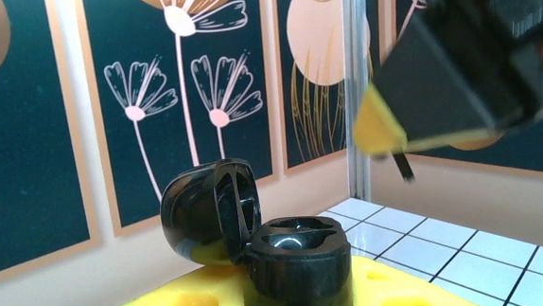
Operator: The lid at column 210, row 205 — how wide is it in reality in inches? Return JSON.
Robot: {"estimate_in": 0.9}
Operator: Report the depth value at the lid at column 210, row 205. Measure in inches. Return JSON.
Robot: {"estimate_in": 2.8}
